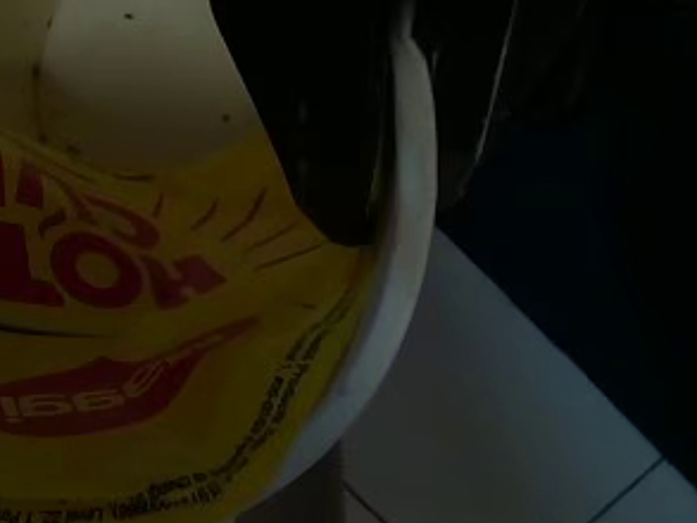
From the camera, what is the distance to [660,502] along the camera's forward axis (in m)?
0.69

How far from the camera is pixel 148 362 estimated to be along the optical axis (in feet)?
0.36

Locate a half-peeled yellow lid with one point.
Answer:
(22, 391)

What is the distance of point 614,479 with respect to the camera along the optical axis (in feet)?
2.26

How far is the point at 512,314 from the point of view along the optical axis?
0.69m

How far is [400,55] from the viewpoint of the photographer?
0.238 feet

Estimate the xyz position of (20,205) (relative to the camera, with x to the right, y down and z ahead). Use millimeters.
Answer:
(-45, -8, 128)

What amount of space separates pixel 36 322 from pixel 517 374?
23.79 inches

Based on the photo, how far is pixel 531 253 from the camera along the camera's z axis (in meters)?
0.68

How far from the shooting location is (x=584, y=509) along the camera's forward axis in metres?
0.69

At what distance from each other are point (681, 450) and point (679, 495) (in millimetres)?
33

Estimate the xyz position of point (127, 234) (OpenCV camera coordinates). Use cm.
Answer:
(-3.2, -0.4, 13.7)

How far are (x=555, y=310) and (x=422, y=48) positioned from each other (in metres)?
0.63

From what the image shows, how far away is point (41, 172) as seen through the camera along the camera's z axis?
13.5 centimetres

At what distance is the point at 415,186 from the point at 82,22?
106 mm
